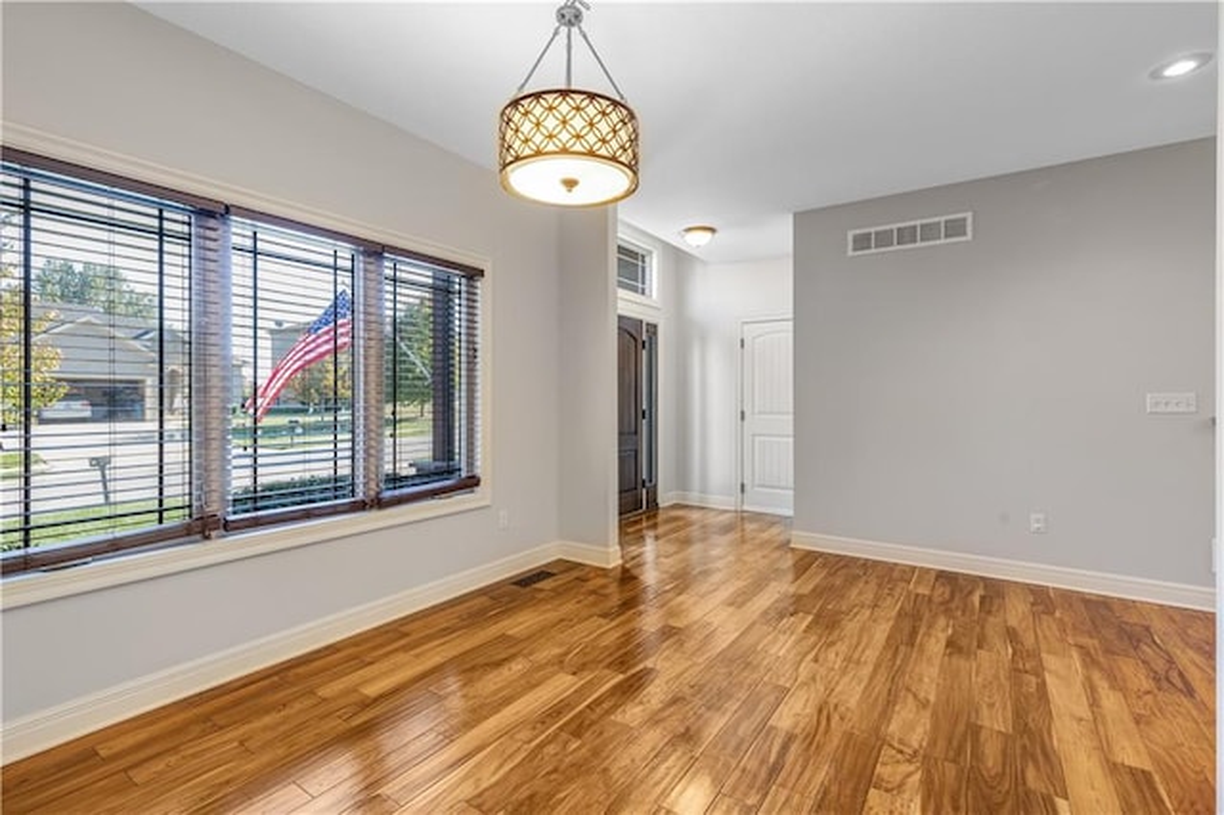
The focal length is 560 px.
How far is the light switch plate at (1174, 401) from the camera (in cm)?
342.8
